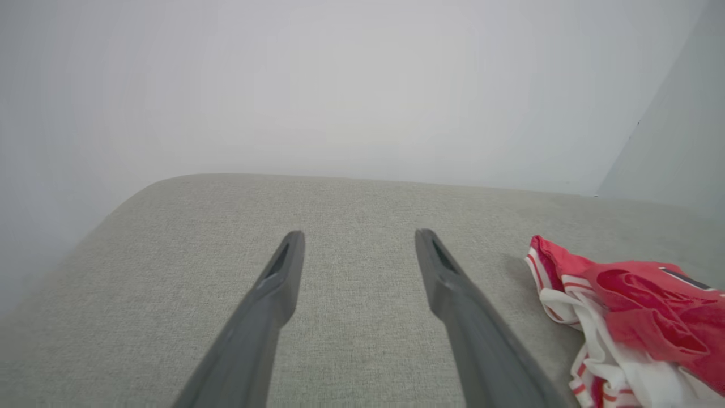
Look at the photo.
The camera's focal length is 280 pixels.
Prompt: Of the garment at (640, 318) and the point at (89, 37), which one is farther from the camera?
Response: point at (89, 37)

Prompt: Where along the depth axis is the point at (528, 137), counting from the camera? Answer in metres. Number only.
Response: 0.622

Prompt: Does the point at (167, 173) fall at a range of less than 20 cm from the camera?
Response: no

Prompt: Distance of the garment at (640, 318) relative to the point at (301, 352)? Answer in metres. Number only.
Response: 0.230

